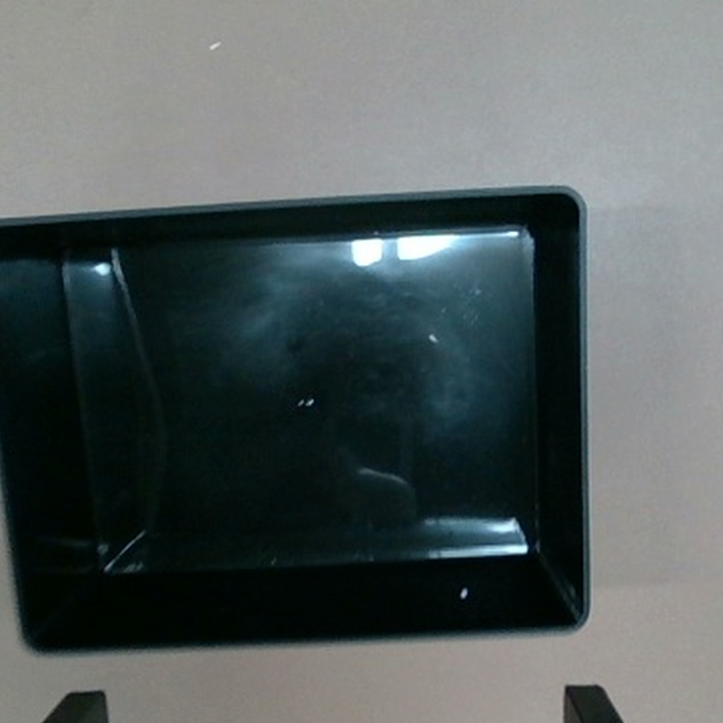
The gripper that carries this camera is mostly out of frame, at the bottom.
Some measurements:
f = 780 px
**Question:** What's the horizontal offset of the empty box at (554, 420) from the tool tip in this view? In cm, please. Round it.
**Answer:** 12 cm right

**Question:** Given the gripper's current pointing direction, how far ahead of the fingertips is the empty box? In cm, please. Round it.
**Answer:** 31 cm

